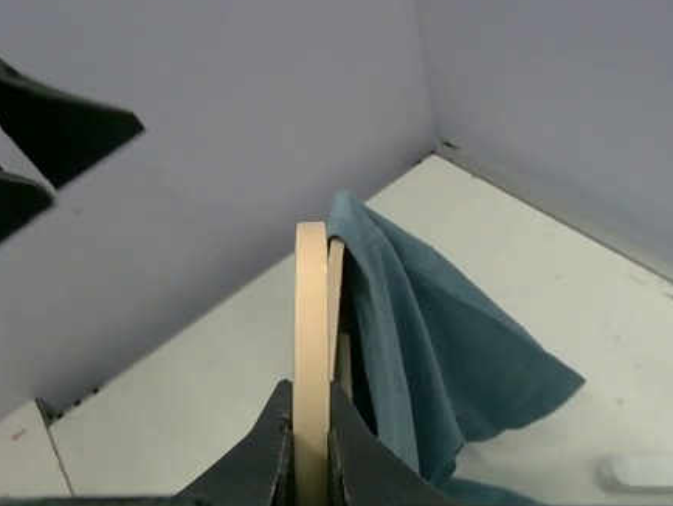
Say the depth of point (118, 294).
82.9 centimeters.
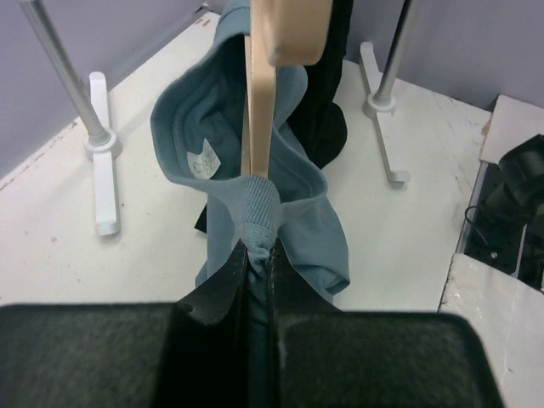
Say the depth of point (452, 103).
67.8 centimeters.
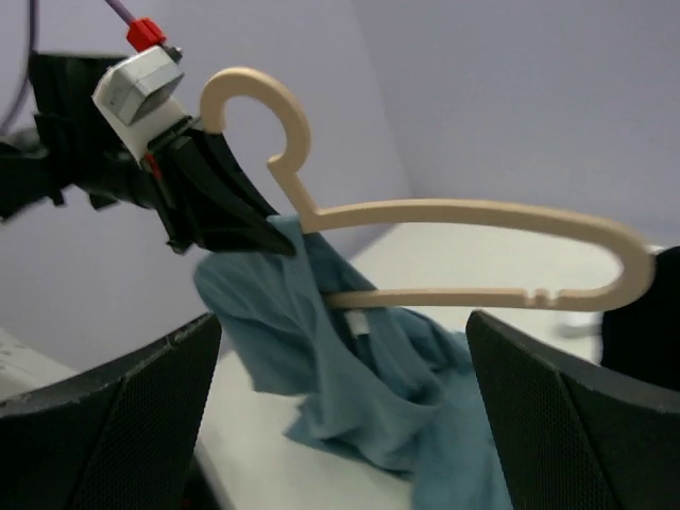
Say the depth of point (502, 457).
12.0 centimeters.
